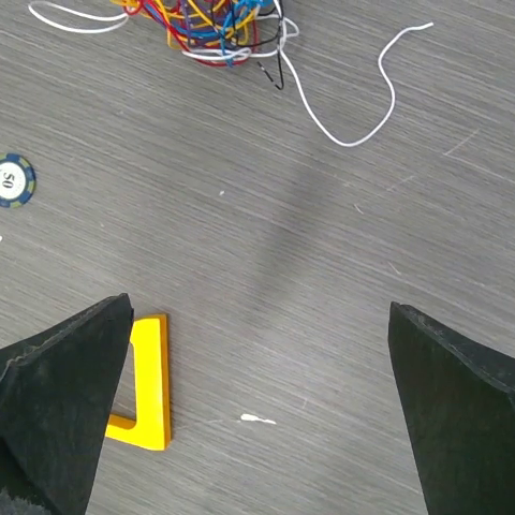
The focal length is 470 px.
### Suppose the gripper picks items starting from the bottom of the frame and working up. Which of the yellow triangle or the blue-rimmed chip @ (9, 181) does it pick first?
the yellow triangle

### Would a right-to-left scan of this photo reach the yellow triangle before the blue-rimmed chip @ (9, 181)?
yes

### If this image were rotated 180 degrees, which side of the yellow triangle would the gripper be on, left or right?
left

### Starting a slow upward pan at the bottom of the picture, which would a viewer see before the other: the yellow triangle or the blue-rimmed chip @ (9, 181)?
the yellow triangle

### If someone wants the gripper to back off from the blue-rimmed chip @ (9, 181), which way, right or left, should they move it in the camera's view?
right

